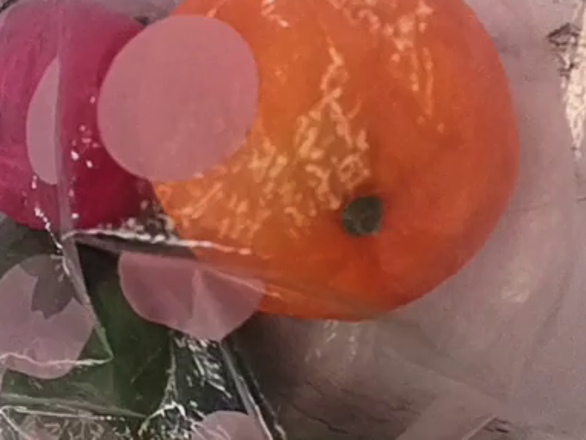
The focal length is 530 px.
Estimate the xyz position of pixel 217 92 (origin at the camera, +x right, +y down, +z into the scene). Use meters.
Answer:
(-0.013, -0.023, 0.091)

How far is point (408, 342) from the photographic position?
0.133 metres

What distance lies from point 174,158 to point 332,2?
40mm

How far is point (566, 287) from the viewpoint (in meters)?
0.117

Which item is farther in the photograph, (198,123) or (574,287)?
(574,287)

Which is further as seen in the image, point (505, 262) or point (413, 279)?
point (505, 262)

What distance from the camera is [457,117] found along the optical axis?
0.093 m

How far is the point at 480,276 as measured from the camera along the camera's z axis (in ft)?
0.415

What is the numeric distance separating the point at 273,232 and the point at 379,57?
0.036 meters

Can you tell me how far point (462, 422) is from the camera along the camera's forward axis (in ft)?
0.430

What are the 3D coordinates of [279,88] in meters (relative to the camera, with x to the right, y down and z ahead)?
(-0.002, -0.023, 0.089)

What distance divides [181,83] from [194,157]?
14 mm

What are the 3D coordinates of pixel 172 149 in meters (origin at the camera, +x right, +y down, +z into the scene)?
(-0.022, -0.013, 0.093)

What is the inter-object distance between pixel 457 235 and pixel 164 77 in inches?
2.45

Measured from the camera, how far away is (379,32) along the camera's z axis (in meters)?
0.090

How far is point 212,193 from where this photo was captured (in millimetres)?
92

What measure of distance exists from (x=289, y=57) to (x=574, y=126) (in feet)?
0.242

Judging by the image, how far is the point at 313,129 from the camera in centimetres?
8.9

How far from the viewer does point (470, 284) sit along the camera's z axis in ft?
0.418

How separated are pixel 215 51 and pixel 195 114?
0.040ft

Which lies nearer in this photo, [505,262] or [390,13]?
[390,13]
